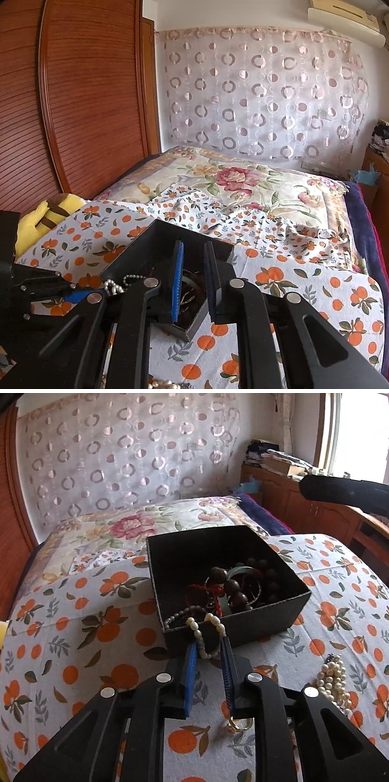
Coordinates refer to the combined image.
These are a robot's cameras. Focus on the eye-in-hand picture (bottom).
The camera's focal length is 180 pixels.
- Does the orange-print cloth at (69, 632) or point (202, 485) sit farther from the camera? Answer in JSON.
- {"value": "point (202, 485)"}
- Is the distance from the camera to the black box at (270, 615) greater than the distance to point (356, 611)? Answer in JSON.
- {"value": false}
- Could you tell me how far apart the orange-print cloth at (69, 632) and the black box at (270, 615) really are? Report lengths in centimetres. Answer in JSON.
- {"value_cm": 21}
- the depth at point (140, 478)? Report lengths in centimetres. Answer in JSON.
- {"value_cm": 161}
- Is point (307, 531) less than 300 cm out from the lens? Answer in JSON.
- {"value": true}
